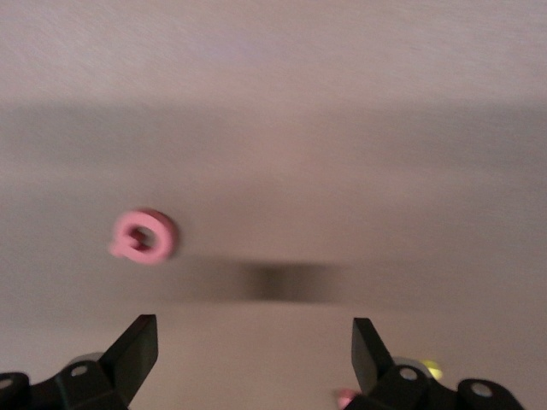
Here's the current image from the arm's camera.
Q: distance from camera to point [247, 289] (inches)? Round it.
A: It's about 8 in away.
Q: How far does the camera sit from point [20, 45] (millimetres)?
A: Close to 163 mm.
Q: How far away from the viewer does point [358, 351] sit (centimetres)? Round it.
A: The depth is 14 cm.
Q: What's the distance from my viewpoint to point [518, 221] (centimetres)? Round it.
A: Depth: 18 cm.
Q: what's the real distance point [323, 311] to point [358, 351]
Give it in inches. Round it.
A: roughly 3 in
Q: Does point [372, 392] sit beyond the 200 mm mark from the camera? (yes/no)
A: no
